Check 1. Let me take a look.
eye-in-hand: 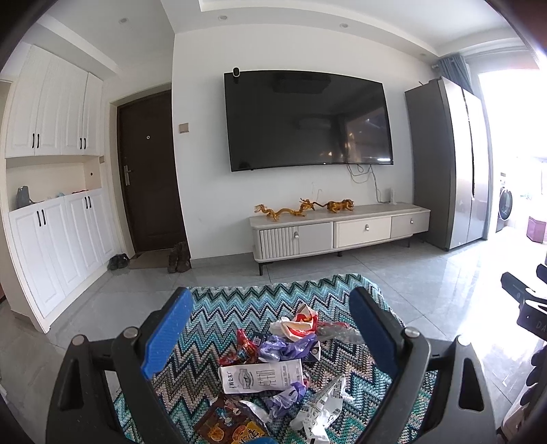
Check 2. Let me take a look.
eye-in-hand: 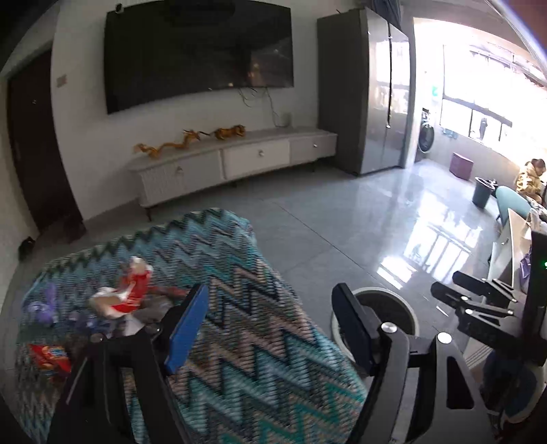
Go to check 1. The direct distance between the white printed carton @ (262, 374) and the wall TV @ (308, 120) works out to 1.79 m.
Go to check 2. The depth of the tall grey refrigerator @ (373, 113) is 1.53 m.
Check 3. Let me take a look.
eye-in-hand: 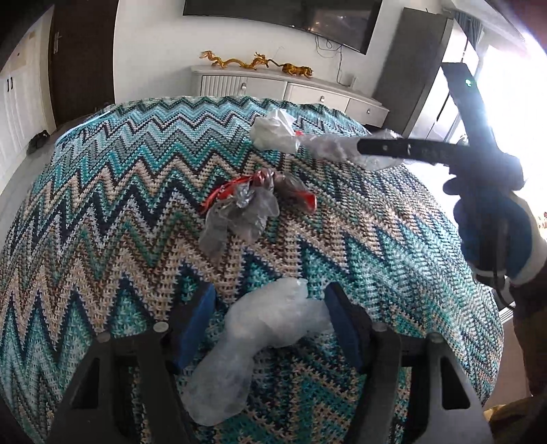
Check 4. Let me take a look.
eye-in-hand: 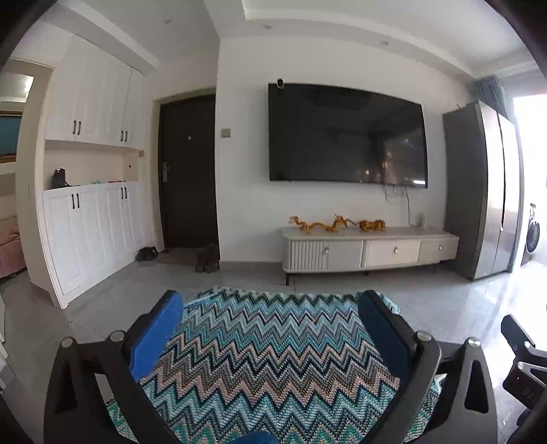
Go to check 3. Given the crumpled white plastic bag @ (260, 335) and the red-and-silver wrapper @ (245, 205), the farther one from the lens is the red-and-silver wrapper.
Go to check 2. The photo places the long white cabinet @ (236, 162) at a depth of 1.48 m.
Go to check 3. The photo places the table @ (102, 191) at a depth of 0.15 m.
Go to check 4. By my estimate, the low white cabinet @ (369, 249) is 1.56 m from the camera.
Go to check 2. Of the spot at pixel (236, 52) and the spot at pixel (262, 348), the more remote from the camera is the spot at pixel (236, 52).
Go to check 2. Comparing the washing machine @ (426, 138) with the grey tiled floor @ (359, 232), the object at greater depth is the washing machine.
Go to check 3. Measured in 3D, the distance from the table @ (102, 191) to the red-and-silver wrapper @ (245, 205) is 0.14 m.
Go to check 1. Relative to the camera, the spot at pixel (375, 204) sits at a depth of 1.94 m.
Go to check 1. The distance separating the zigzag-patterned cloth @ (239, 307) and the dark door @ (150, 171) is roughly 2.30 m.
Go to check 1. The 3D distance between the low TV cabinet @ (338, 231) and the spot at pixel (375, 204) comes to 0.66 m.
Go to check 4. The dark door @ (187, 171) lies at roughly 2.40 m from the camera.
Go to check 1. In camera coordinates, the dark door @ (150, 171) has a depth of 2.15 m.
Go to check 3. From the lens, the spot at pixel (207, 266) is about 0.13 m away.
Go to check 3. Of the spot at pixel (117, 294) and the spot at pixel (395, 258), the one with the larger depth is the spot at pixel (395, 258).
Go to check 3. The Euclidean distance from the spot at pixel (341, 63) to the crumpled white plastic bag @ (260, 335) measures 2.14 m.
